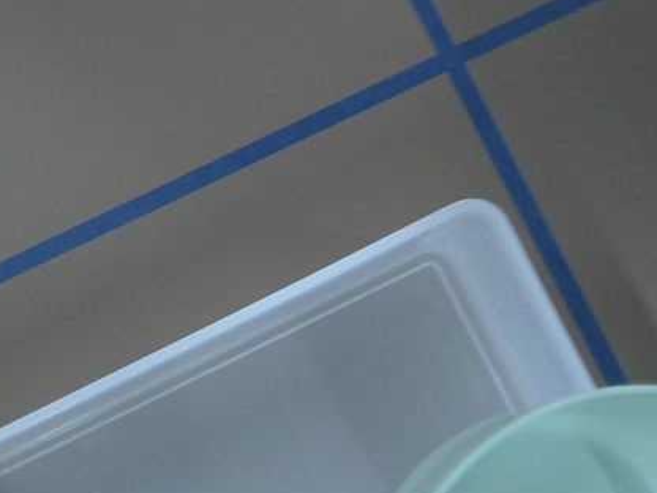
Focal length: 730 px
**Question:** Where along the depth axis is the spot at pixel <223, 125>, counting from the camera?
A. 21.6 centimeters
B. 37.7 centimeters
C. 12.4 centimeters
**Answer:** B.

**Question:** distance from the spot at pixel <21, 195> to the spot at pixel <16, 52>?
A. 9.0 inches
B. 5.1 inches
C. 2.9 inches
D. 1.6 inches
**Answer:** C.

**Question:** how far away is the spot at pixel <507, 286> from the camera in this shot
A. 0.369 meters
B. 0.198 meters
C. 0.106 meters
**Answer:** A.

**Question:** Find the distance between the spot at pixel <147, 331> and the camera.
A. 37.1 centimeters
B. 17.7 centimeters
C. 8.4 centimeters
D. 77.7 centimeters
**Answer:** A.

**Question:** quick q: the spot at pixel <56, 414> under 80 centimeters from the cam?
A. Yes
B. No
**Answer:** A.

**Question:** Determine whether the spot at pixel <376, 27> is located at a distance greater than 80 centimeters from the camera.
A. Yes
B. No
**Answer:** B.

